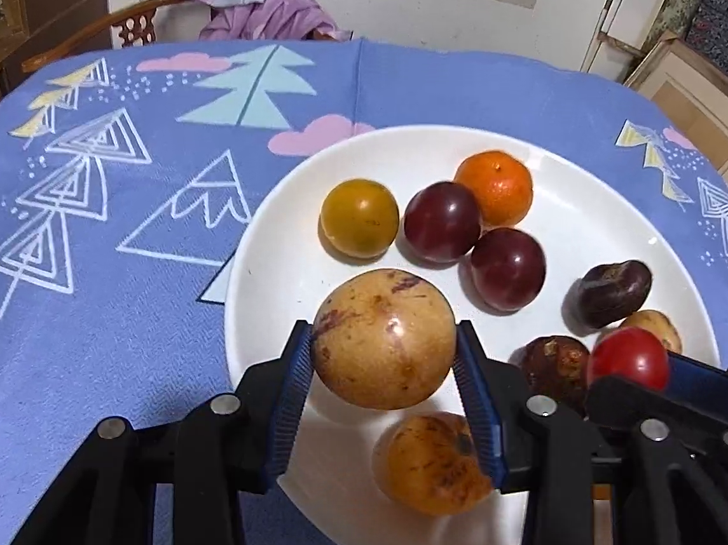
Query: If the tan passion fruit near [383, 339] were moved halfway toward the dark wrinkled fruit near [608, 293], would it then be right of the dark wrinkled fruit near [608, 293] in the camera's view?
Result: No.
Query: Which side of the frame, right or left, holds the dark wrinkled fruit near [608, 293]?
Result: Right.
